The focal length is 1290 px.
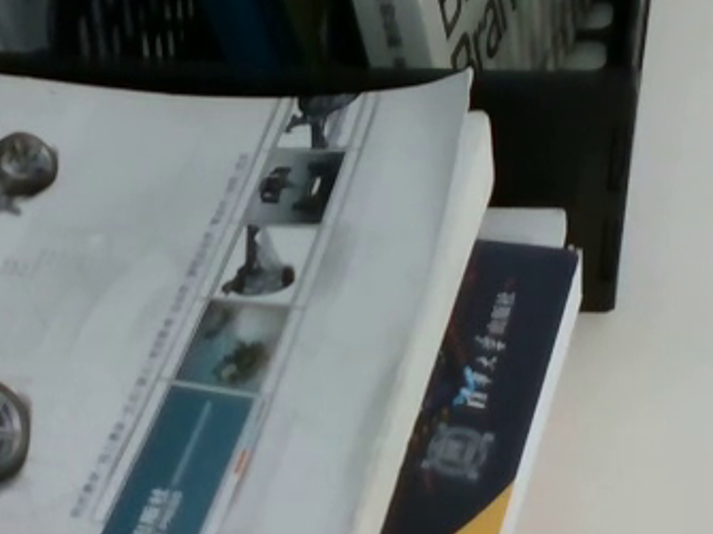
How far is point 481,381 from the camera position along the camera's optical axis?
30.0cm

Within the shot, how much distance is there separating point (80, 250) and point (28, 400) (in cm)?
4.7

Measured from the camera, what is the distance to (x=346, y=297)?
0.298 meters

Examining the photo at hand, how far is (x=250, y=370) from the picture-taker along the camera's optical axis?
0.289 metres

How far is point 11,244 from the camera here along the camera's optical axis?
327 mm

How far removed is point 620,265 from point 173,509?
0.201m

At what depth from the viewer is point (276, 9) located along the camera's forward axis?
16.87 inches

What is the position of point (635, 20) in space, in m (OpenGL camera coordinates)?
(0.072, 0.064, -0.354)

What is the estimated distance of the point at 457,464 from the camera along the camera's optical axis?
0.935 ft

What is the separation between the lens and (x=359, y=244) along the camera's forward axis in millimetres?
307

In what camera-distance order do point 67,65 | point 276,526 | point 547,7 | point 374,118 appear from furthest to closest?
point 547,7 > point 67,65 > point 374,118 > point 276,526

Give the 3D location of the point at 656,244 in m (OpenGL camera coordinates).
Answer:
(0.095, 0.007, -0.423)

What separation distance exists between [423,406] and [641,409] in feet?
0.353

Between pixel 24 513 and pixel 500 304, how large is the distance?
0.123 m

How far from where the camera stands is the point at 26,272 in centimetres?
32.0

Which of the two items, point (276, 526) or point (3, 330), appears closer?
point (276, 526)

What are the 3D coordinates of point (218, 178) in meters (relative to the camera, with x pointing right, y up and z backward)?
(-0.035, 0.023, -0.333)

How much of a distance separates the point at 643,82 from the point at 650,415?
5.73 inches

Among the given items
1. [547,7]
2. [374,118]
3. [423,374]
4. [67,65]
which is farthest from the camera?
[547,7]

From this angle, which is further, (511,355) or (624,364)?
(624,364)

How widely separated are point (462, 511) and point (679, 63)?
254mm

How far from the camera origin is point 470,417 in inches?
11.56

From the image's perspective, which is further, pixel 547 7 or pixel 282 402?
pixel 547 7
